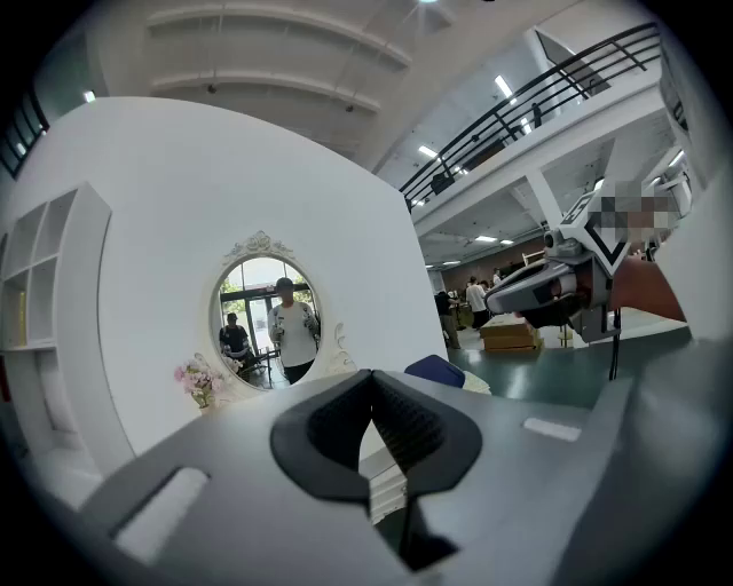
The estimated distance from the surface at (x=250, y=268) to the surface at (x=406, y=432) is 76.6 cm.
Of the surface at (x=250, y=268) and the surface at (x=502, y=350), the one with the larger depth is the surface at (x=502, y=350).
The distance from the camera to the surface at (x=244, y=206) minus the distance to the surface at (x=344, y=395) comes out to 54.3 cm.
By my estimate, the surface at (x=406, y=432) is 7.4 cm from the camera.
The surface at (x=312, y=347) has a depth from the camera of 70.6 cm.
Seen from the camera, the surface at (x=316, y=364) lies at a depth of 67.7 cm.
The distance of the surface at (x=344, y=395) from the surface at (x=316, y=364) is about 68.4 cm.
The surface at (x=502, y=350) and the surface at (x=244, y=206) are 364.1 cm apart.
